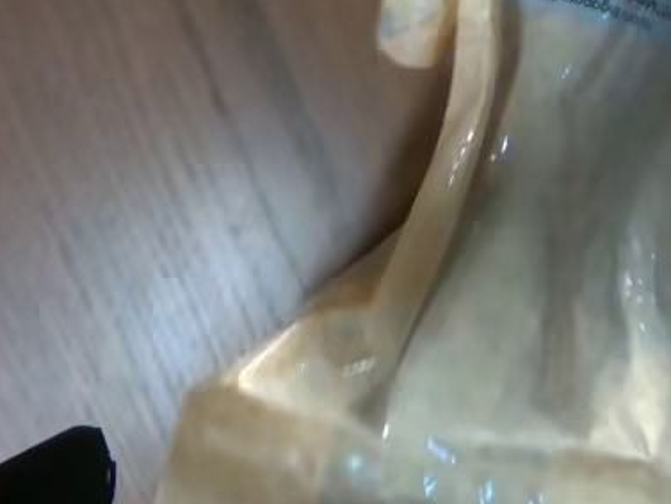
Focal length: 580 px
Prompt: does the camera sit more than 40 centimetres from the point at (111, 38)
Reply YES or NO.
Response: NO.

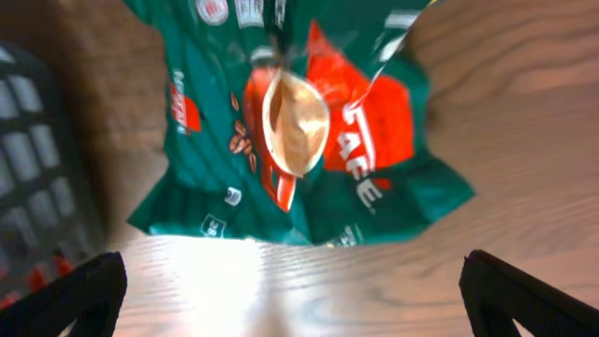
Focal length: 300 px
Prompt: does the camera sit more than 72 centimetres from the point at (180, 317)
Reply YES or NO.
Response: NO.

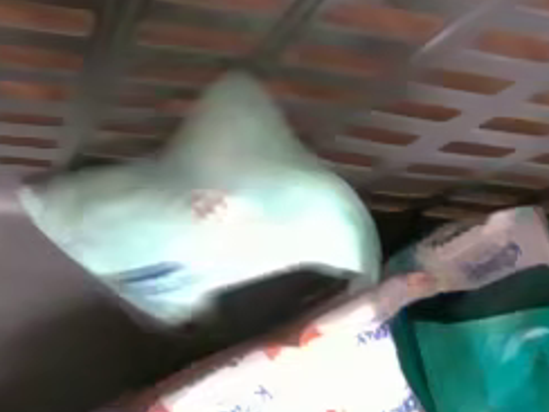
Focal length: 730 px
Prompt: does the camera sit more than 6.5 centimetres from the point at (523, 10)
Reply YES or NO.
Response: YES.

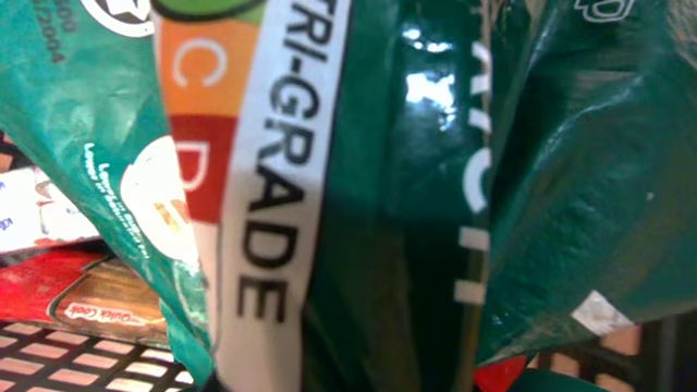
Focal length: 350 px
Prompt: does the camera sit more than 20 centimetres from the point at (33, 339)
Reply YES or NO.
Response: YES.

